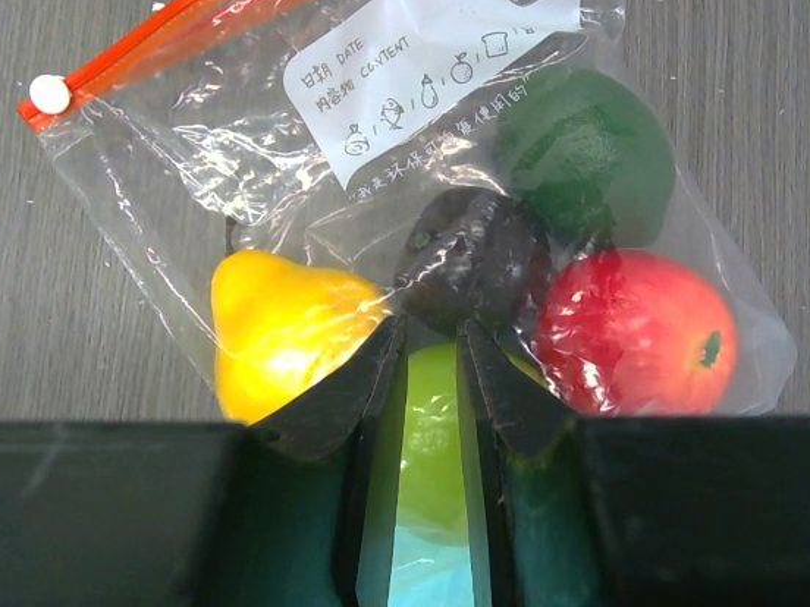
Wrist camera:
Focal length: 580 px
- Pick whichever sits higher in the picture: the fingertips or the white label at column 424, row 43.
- The white label at column 424, row 43 is higher in the picture.
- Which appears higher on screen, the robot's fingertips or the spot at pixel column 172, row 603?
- In the picture, the robot's fingertips appear higher than the spot at pixel column 172, row 603.
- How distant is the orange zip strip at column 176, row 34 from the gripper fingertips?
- roughly 0.160 metres
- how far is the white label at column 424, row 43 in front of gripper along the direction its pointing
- Estimated 0.131 metres.
